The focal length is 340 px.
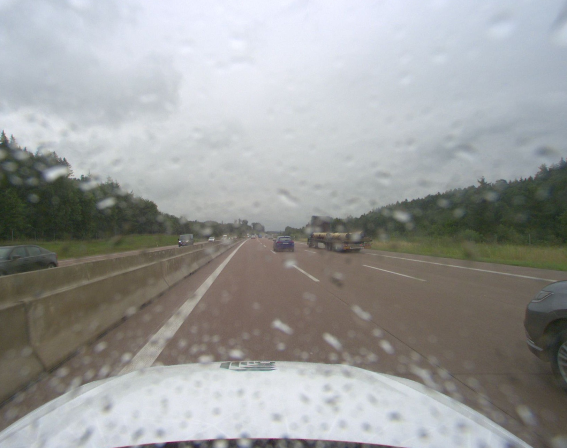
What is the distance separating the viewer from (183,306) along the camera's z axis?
7058 mm

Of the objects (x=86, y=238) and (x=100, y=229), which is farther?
(x=100, y=229)

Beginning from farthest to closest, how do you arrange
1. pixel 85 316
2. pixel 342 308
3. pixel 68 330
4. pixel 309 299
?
pixel 309 299, pixel 342 308, pixel 85 316, pixel 68 330

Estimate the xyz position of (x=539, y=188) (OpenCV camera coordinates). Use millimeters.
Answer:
(43475, -5882, 64167)

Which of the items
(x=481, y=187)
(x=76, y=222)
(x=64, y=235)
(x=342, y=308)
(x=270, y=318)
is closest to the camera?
(x=270, y=318)

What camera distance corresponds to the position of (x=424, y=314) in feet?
21.8

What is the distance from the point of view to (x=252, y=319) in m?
6.10

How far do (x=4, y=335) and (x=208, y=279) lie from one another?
855 centimetres

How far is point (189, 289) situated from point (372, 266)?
33.2ft

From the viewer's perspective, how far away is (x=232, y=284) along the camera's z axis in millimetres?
10612

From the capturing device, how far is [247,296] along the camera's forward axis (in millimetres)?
8355

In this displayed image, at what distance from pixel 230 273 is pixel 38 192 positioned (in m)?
54.1

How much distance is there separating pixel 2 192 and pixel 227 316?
182 feet

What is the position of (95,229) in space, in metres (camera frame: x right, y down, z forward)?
(-41.81, 1.22, 70.39)

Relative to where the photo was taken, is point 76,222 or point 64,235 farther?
point 76,222

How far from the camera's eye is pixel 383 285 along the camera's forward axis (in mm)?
10598

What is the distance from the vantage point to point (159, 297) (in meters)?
8.07

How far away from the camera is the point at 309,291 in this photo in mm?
9186

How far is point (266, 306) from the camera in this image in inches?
284

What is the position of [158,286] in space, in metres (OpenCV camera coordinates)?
(-3.32, 1.63, 8.58)

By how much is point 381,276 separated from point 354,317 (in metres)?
6.61

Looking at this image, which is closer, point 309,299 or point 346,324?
point 346,324

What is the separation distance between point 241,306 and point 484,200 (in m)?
74.4
